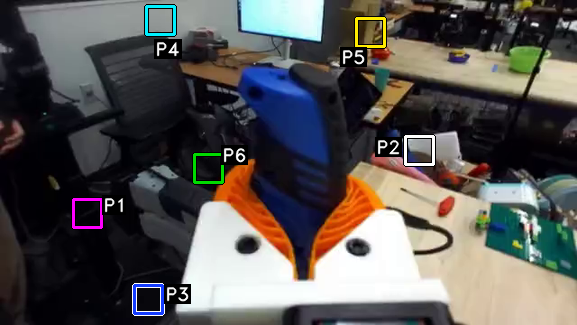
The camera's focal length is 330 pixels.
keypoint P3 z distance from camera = 1.50 metres
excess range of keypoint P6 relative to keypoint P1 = 0.34 metres
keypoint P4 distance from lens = 2.18 metres
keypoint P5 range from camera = 2.19 metres
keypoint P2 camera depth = 1.08 metres
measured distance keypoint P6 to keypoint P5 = 1.42 metres
